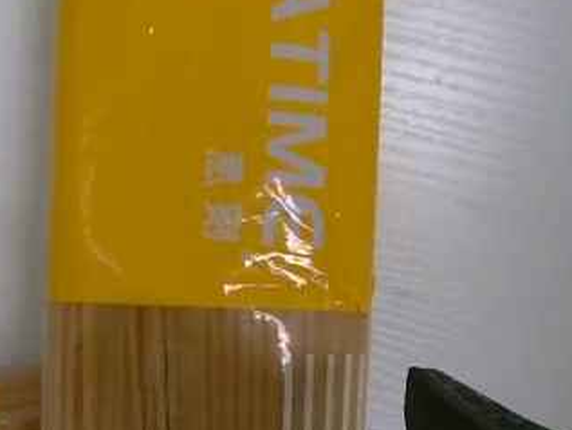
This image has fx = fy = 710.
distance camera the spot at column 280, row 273 16.7cm.
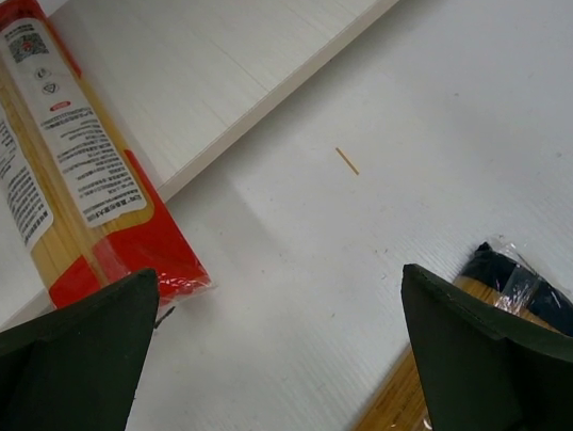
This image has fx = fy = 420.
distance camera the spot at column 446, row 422 10.5cm.
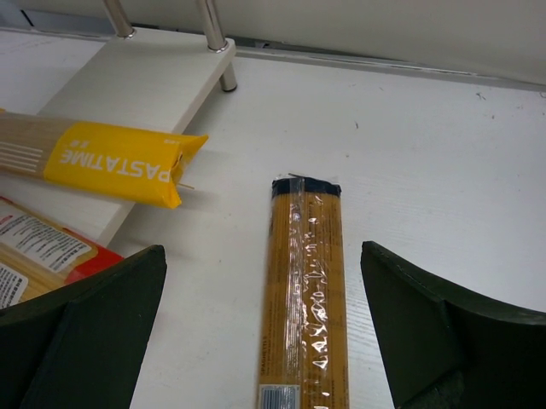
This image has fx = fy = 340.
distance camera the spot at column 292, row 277 32.2cm.
